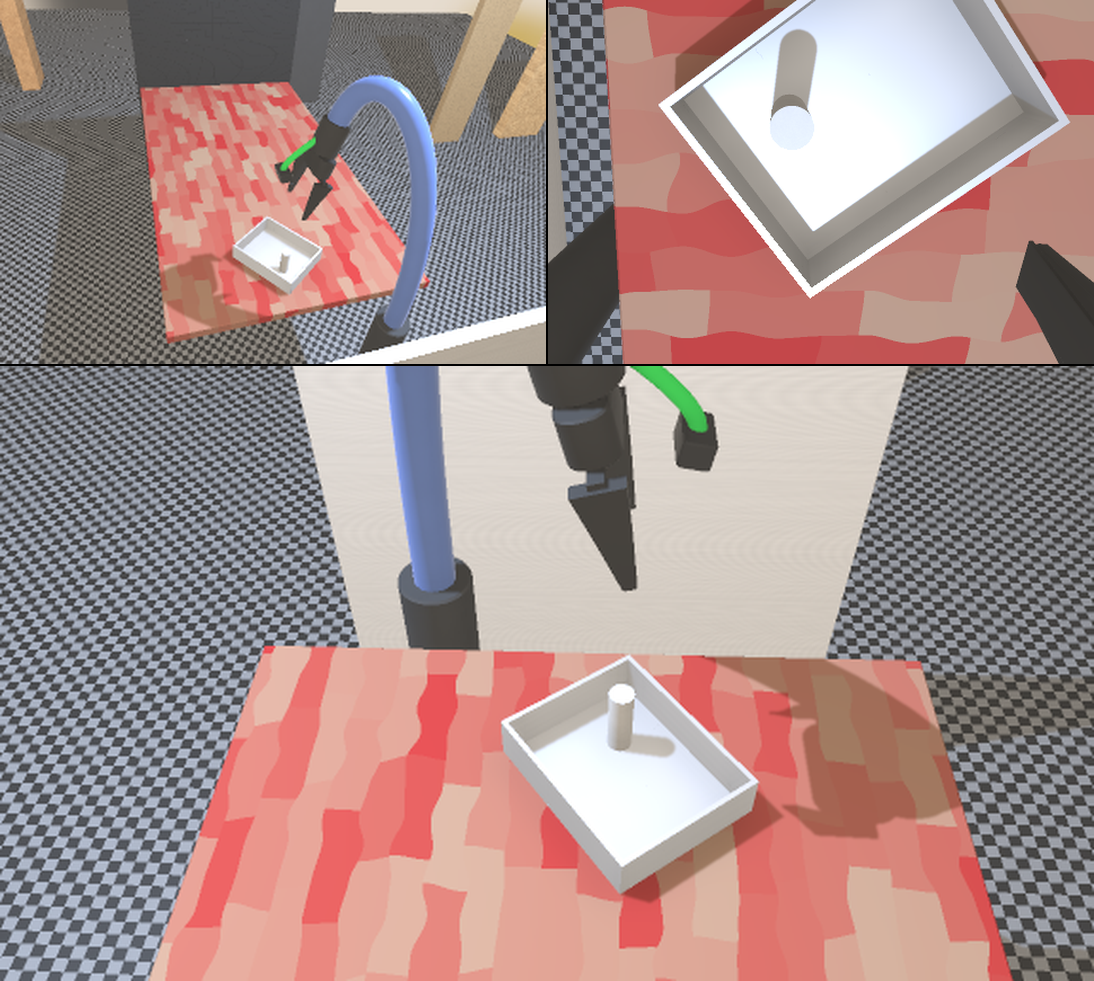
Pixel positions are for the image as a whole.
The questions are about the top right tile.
TCP to the tray located at (876, 100) along tool axis ... 247 millimeters.
the tray located at (876, 100) left-right relation to gripper ... Right.
side offset from the jaws to the cylinder located at (791, 122) ... Right by 8 millimeters.
axial distance tip to the cylinder located at (791, 122) ... 173 millimeters.
